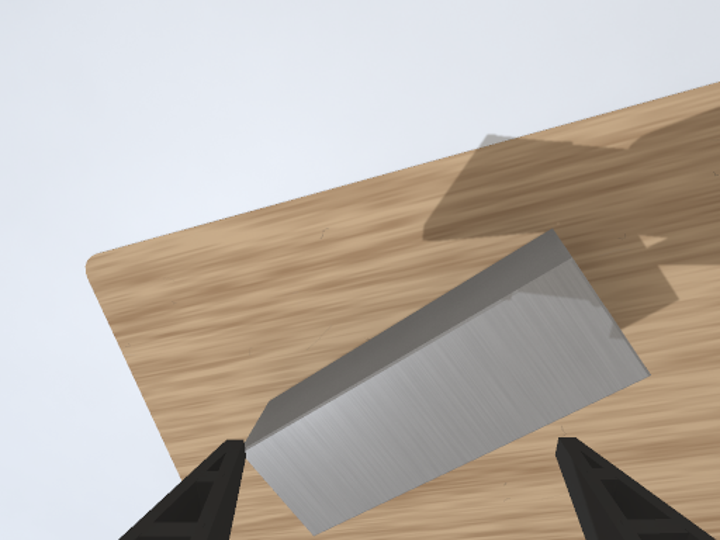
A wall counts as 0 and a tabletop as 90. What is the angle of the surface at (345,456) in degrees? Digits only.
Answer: 90
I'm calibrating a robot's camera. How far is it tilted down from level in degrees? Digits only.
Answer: 68
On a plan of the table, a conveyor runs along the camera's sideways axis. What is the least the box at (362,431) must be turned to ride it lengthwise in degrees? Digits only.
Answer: 37
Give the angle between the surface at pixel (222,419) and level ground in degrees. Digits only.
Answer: 0
